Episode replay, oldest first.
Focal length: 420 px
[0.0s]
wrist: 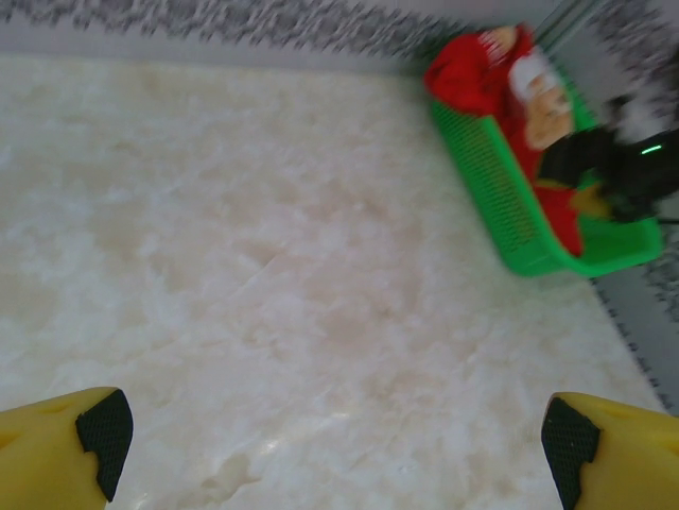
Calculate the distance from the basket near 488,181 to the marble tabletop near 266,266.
12.5 inches

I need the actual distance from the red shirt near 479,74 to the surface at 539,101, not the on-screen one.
4.5 inches

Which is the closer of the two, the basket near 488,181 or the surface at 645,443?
the surface at 645,443

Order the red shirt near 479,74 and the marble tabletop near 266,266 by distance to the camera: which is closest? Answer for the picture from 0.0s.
the marble tabletop

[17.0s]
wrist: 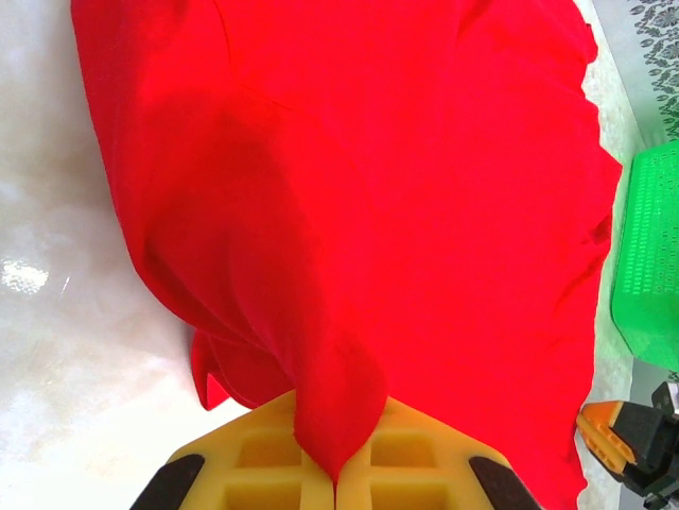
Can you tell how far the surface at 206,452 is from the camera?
2.6 inches

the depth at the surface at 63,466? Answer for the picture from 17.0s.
5.7 inches

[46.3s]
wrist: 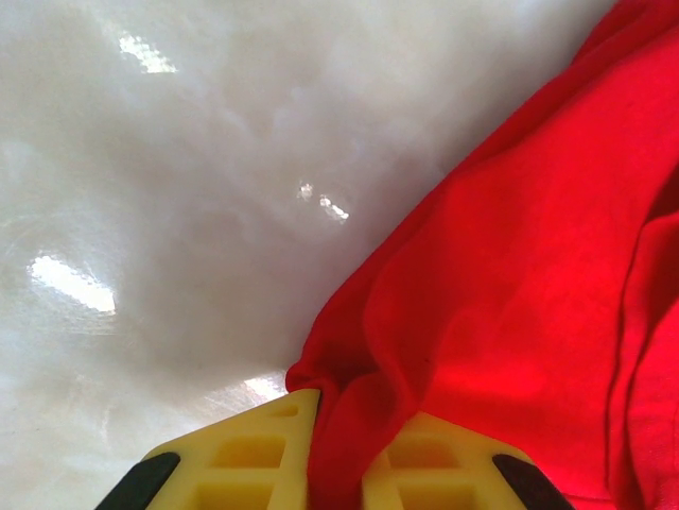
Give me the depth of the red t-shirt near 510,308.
4.4 inches

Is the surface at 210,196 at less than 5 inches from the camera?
yes

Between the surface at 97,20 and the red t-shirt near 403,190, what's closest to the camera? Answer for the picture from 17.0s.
the surface at 97,20

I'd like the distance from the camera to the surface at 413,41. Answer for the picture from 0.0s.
23.4 inches

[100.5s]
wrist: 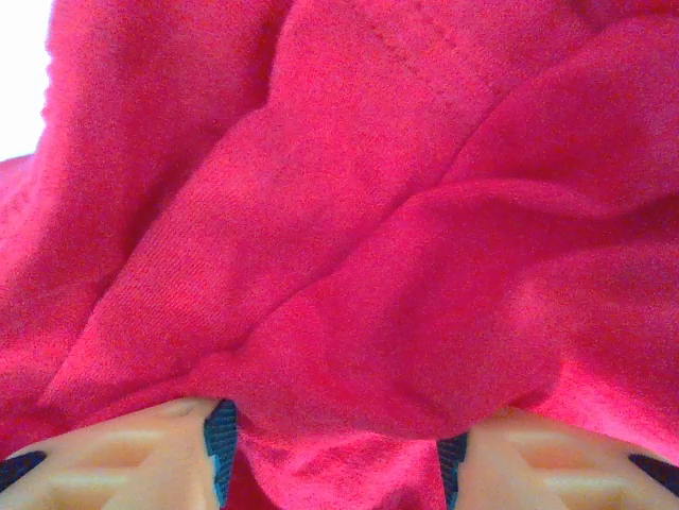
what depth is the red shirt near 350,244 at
3.4 inches

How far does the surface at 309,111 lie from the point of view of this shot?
3.2 inches

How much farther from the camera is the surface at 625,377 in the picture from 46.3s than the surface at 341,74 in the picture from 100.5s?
1.7 inches

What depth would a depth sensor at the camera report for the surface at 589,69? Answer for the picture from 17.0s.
20.8 inches

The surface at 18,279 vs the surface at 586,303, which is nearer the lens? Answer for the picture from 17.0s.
the surface at 18,279

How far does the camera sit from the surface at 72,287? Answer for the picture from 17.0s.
5.7 inches

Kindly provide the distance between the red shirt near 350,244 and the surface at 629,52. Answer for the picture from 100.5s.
2.4 inches

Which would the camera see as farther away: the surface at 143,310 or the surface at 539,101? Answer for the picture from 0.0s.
the surface at 539,101

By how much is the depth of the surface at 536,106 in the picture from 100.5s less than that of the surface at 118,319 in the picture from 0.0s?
10.0 inches

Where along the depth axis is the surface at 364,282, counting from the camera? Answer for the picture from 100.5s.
3.3 inches

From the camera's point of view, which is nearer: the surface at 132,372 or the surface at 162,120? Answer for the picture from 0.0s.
the surface at 132,372

